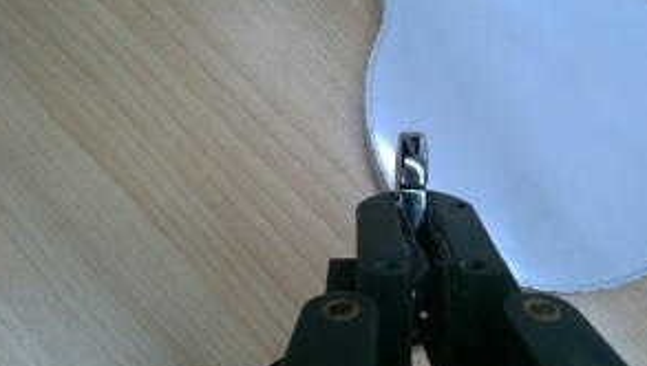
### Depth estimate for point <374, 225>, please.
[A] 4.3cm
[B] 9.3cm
B

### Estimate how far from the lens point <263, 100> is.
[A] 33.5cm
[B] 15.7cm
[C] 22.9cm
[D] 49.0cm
C

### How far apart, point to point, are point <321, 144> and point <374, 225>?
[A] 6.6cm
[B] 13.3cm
B

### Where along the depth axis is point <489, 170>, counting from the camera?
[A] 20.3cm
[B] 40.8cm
A

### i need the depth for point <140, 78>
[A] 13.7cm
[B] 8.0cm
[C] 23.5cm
C

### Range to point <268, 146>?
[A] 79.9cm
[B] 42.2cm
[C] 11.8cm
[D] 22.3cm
D

